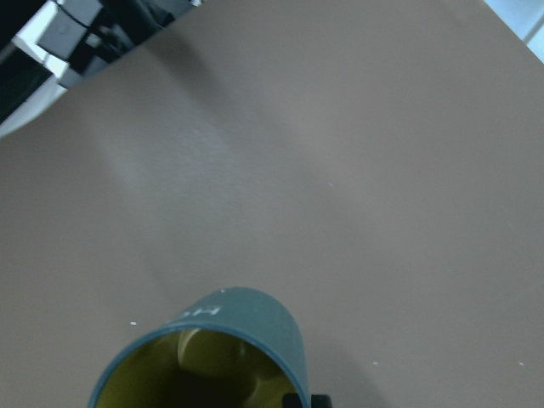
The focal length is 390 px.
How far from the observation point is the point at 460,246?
0.339 meters

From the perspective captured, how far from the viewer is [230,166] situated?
378 mm

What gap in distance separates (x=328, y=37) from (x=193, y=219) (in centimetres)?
22.1

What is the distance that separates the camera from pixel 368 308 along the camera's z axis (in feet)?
1.114

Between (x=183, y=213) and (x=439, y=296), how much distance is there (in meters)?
0.241

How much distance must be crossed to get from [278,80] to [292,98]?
0.079 ft

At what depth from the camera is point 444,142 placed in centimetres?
35.6

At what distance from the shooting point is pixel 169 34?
41.3 centimetres

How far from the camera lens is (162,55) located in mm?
410

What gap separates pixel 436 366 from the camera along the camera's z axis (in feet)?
1.064

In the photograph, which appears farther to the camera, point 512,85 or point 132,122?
point 132,122

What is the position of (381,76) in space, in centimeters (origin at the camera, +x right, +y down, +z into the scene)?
(10.3, -12.0, 37.3)

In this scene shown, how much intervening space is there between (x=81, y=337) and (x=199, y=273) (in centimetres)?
12.7

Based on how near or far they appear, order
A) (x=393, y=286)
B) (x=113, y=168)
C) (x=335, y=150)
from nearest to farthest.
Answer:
(x=393, y=286) < (x=335, y=150) < (x=113, y=168)

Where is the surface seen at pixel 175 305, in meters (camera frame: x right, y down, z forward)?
(-0.090, 0.095, 0.361)

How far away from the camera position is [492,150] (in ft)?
1.149

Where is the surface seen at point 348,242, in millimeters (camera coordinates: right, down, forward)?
(67, 36, 352)

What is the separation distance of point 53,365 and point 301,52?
0.381m

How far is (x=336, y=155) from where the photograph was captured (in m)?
0.367

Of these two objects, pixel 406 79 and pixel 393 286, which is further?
pixel 406 79

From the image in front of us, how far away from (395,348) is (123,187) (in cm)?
29.2

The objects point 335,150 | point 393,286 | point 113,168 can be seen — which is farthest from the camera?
point 113,168

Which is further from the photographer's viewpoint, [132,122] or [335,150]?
[132,122]
